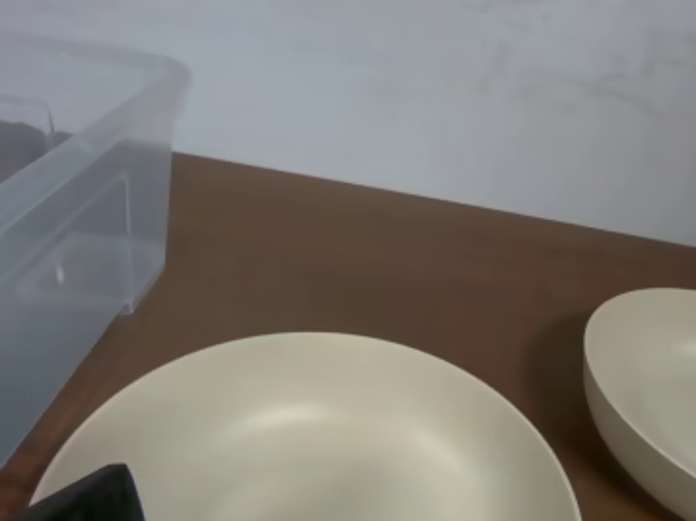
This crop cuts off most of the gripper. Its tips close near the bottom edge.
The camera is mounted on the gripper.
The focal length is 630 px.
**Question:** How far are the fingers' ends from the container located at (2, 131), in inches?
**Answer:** Around 17.5 inches, I'd say.

